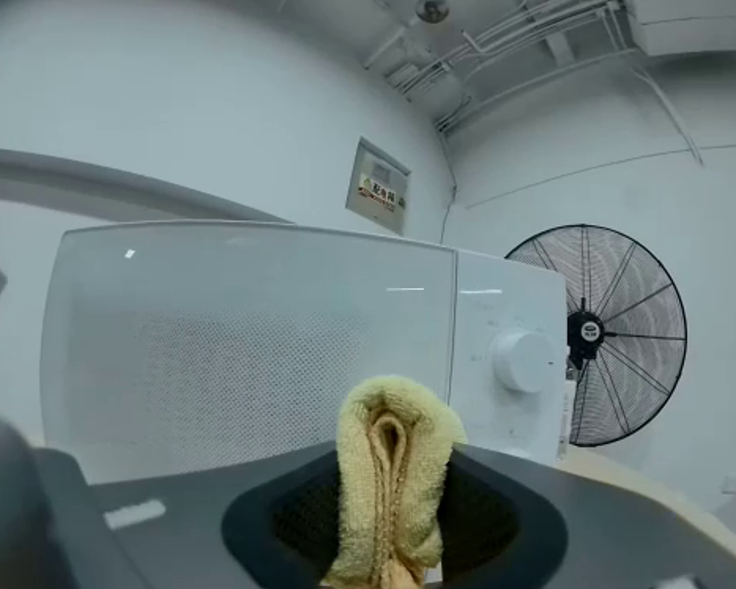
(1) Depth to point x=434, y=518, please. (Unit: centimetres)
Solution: 6.2cm.
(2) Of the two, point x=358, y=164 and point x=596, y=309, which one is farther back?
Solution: Point x=358, y=164.
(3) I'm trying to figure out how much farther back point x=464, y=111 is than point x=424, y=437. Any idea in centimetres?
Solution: 166.4cm.
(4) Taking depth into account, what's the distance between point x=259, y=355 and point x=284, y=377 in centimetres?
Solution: 1.9cm.
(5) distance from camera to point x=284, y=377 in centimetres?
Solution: 12.3cm.
